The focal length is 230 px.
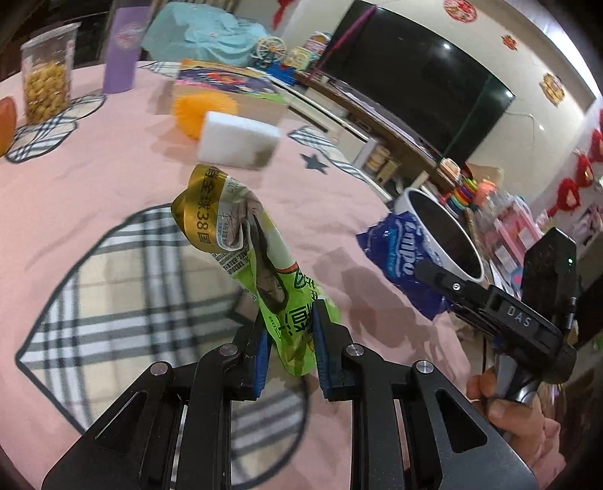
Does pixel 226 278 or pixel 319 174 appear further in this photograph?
pixel 319 174

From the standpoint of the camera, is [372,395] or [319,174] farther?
[319,174]

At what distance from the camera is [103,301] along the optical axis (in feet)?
0.348

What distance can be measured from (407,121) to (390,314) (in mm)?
1427

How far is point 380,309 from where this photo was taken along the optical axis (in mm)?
195

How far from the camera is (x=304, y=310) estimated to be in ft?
0.345

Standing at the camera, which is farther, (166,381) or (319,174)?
(319,174)

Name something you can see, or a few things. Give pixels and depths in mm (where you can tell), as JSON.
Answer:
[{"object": "white sponge block", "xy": [237, 141], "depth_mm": 209}, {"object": "pink tablecloth", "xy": [113, 177], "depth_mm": 155}, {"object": "colourful box", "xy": [230, 81], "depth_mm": 291}, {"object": "orange spiky ball", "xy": [196, 113], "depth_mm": 207}, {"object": "white-rimmed bin", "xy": [445, 234], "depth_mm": 398}, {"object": "purple tumbler", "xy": [123, 57]}]

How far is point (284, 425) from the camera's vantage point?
10.8 centimetres

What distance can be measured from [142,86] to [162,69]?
0.151m

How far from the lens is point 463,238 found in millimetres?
367

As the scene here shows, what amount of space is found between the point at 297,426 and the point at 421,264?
148mm

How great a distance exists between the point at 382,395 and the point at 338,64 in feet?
5.749

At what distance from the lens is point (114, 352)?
3.66 inches

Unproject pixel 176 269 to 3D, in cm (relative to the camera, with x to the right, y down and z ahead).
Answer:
(-7.5, 1.4, 14.1)

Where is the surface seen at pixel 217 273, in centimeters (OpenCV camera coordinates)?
(-4.9, 1.7, 15.2)

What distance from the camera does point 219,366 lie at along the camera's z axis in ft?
0.222

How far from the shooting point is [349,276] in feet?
0.666
